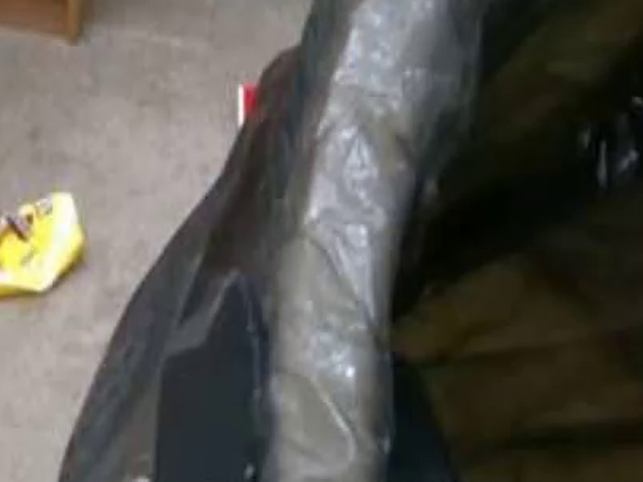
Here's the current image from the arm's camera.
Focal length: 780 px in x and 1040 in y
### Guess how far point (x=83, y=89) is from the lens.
40.0 in

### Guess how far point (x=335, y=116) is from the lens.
4.8 in

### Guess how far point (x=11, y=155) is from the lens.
35.0 in

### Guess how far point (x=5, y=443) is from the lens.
24.5 in

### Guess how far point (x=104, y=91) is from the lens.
40.2 in

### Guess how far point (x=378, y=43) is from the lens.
4.9 in

